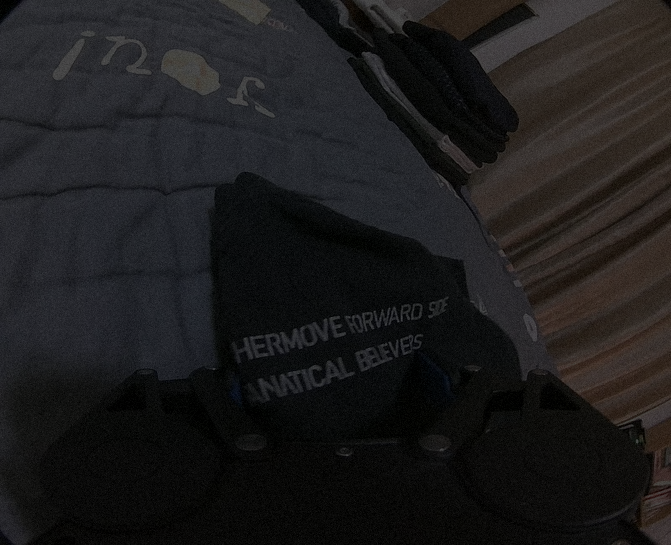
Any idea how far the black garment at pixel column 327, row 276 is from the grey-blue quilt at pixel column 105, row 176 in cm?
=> 11.7
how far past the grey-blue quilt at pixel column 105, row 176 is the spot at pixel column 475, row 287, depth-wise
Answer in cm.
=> 31.0
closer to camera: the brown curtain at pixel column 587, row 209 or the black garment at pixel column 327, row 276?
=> black garment
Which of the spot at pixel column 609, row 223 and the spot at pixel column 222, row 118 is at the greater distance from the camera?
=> spot at pixel column 609, row 223
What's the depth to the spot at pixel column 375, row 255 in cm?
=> 13.5
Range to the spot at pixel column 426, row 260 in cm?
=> 14.5
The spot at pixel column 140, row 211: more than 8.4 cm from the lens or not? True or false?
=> True
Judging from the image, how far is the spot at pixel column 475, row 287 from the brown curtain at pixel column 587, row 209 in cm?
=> 115.9
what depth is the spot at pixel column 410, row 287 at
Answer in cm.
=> 13.8
